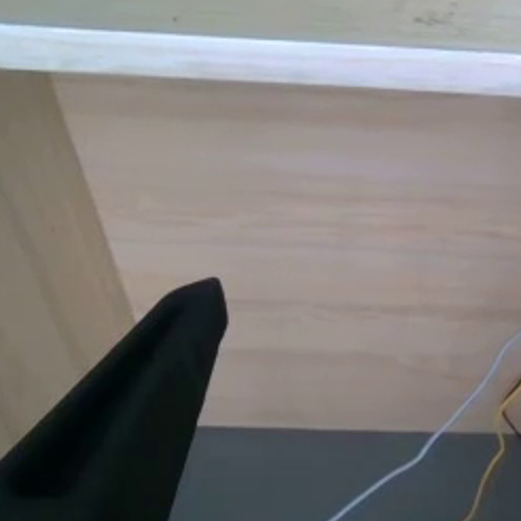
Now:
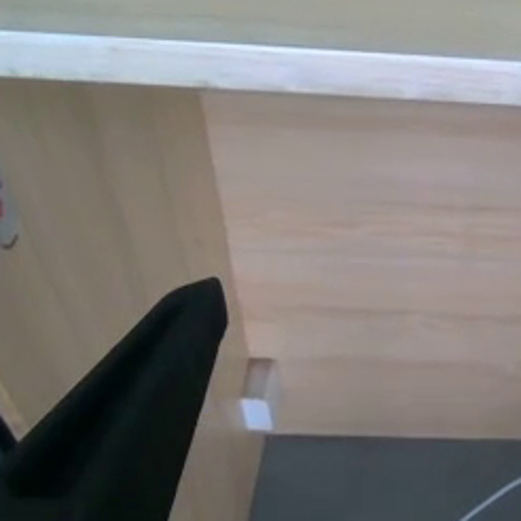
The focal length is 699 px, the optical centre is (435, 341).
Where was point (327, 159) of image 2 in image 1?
[182, 148]
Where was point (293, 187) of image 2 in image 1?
[153, 175]
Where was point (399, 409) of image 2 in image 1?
[300, 400]
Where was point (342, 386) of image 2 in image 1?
[239, 376]
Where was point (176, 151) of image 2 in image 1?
[6, 137]
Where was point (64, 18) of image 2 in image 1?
out of view
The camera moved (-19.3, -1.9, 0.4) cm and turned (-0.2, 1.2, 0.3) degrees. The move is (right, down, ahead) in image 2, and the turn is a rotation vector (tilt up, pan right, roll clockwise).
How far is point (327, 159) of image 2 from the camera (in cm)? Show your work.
Match in image 1: (182, 148)
Lens distortion: small
Without the rotation = (182, 148) rotated by (0.2, -1.2, -0.3) degrees = (164, 145)
Shift in x = 164 - 327 = -163 px
Pixels from centre = 164 - 435 = -271 px
Depth = (focal length * move right - pixels from centre * move ahead) / shift = (699 * (-19.3) - (-271) * 0.4) / (-163) = (-13490.7 - (-108.4)) / (-163) = -13382.3 / (-163) = 82.1 cm
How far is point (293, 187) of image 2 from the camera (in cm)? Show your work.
Match in image 1: (153, 175)
Lens distortion: small
Without the rotation = (153, 175) rotated by (0.2, -1.2, -0.3) degrees = (135, 172)
Shift in x = 135 - 293 = -158 px
Pixels from centre = 135 - 435 = -300 px
Depth = (focal length * move right - pixels from centre * move ahead) / shift = (699 * (-19.3) - (-300) * 0.4) / (-158) = (-13490.7 - (-120)) / (-158) = -13370.7 / (-158) = 84.6 cm
